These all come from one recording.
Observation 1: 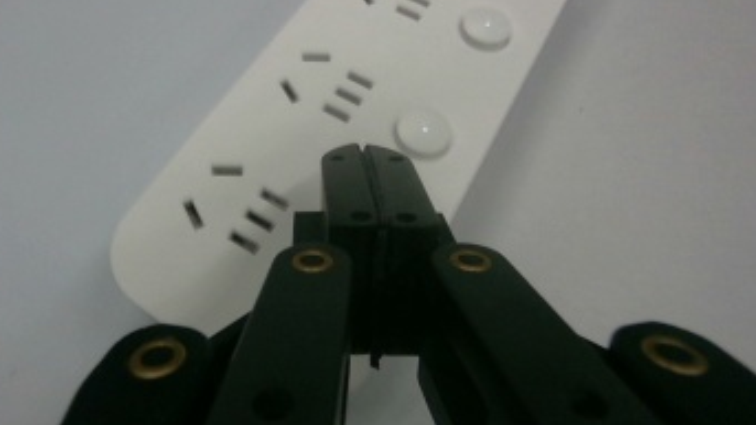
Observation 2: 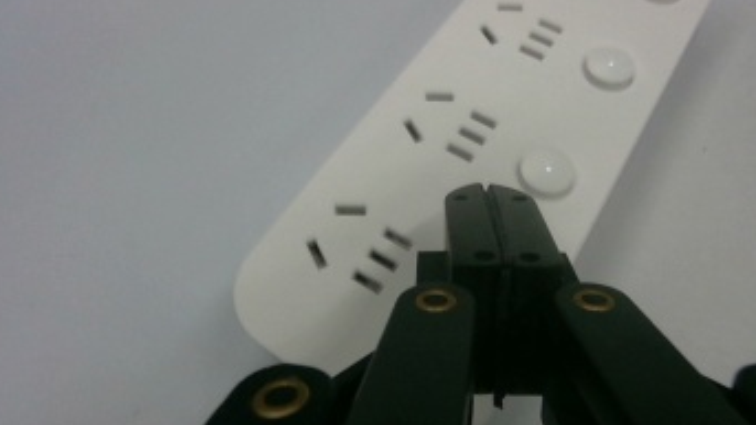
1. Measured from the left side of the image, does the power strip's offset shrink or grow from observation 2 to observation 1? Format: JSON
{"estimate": "shrink"}
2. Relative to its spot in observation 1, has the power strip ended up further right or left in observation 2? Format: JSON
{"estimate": "right"}
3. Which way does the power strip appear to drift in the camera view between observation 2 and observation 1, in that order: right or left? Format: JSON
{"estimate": "left"}
